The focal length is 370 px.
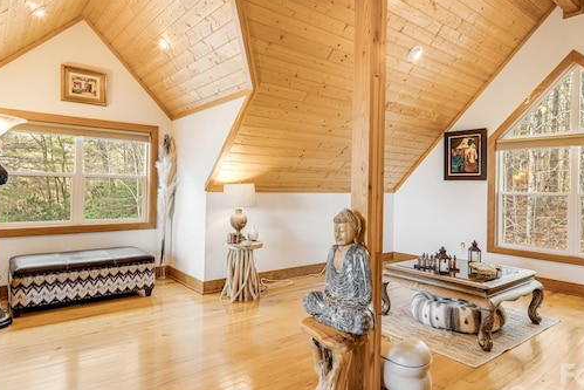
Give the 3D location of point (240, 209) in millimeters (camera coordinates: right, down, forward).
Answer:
(-598, 159, 4411)

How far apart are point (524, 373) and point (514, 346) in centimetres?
44

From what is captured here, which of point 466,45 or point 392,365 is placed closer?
point 392,365

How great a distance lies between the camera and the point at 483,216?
16.6 feet

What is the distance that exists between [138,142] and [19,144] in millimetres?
1239

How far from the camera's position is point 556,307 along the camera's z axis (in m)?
3.86

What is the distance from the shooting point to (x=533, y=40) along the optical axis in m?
4.55

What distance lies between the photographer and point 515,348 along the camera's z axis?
2885mm

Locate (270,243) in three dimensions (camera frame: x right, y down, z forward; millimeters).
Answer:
(-269, 621, 4915)

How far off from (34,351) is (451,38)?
4.83 m

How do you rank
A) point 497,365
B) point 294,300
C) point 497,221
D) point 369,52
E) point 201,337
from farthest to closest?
point 497,221 > point 294,300 > point 201,337 > point 497,365 > point 369,52

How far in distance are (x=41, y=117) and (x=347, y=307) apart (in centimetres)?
405

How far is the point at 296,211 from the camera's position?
515 cm

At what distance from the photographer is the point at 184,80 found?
4196mm

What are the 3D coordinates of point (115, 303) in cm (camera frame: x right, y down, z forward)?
(-184, 113, 402)

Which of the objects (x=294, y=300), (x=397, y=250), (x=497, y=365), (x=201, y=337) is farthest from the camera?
(x=397, y=250)

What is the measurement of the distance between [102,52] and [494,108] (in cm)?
506

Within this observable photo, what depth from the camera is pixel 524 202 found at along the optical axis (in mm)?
4770

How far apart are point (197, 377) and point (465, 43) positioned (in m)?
4.31

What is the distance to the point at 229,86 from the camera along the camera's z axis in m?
3.73

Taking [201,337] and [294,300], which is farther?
[294,300]

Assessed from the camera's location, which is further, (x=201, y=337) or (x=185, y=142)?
(x=185, y=142)

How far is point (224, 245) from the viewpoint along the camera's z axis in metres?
4.22
